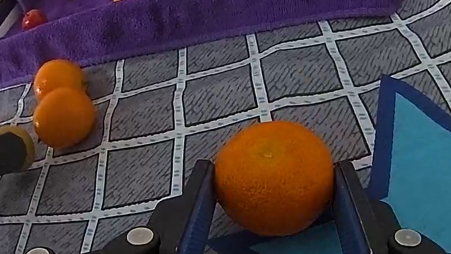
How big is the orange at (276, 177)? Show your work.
Physical span ≈ 3.7 cm
Edge pixels: (214, 180), (333, 176)
Apparent span = √((333 − 214)² + (180 − 176)²) = 119 px
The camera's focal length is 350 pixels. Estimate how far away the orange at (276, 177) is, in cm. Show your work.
Depth = focal length × physical span ÷ apparent span = 350 × 3.7 ÷ 119 = 10.9 cm
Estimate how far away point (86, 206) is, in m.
0.14
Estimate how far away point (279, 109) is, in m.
0.16
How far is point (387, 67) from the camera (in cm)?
16.6
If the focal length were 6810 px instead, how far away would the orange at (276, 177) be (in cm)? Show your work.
Depth = focal length × physical span ÷ apparent span = 6810 × 3.7 ÷ 119 = 211.7 cm
